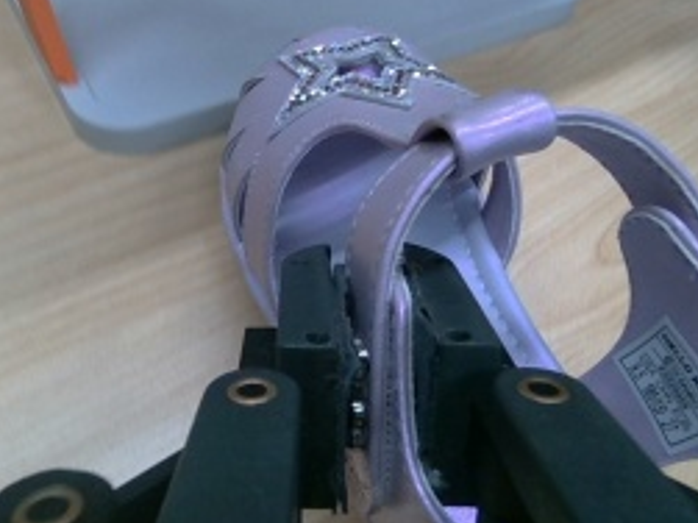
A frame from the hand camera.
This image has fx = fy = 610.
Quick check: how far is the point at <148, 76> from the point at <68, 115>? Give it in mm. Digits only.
32
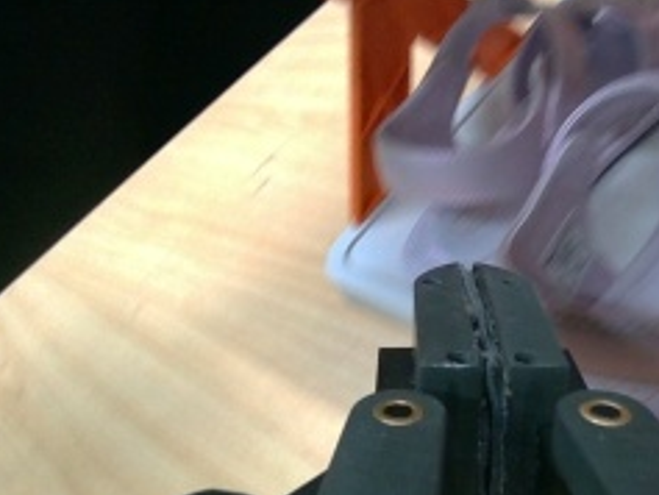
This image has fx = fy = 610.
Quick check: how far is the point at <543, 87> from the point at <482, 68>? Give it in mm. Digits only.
132
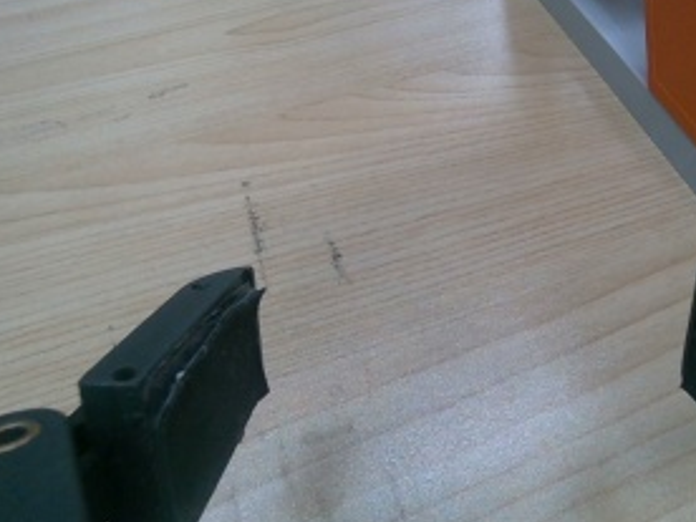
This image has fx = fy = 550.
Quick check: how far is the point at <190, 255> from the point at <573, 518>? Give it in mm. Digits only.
125
